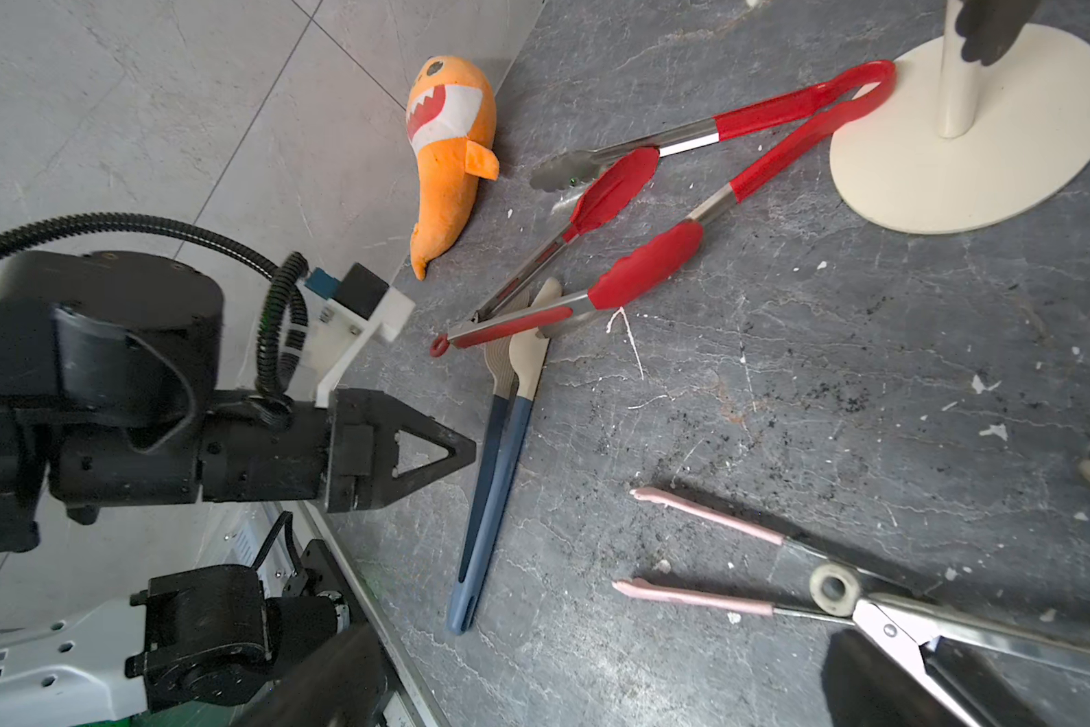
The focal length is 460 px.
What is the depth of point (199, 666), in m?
0.33
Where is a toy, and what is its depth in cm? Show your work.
Location: (449, 104)
Opposite edges: (418, 168), (498, 166)
Apparent size = √((498 − 418)² + (168 − 166)²) = 80 px
True size ≈ 8.6 cm
Distance = focal length × true size ÷ apparent size = 460 × 8.6 ÷ 80 = 49.5 cm
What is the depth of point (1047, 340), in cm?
23.8
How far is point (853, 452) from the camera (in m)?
0.27
